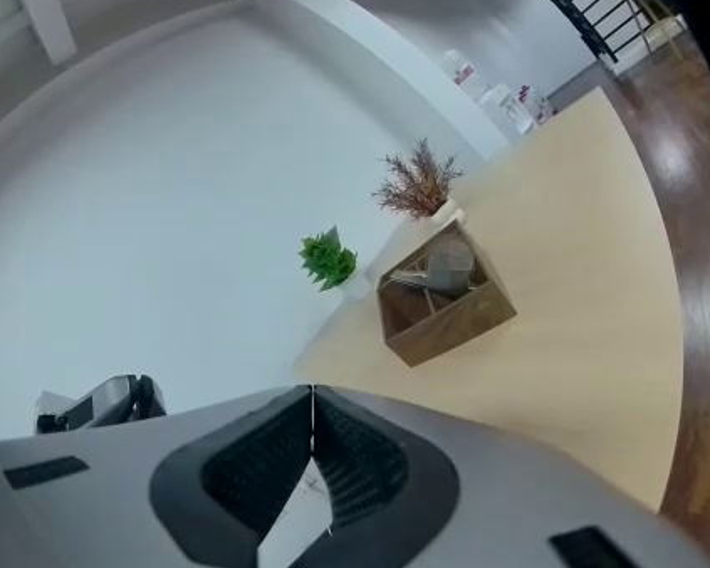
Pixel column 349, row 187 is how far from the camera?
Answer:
48.6 inches.
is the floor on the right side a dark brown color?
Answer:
yes, it's dark brown
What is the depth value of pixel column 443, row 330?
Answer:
15.1 inches.
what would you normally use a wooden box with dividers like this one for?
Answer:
it's normally used for keeping small items sorted and tidy.
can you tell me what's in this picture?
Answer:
a robot gripper is in front of a light wood table that has a divided wooden box and two potted plants on it, next to a pale wall.
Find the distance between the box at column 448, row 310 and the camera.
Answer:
14.3 inches.
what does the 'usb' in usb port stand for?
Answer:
universal serial bus
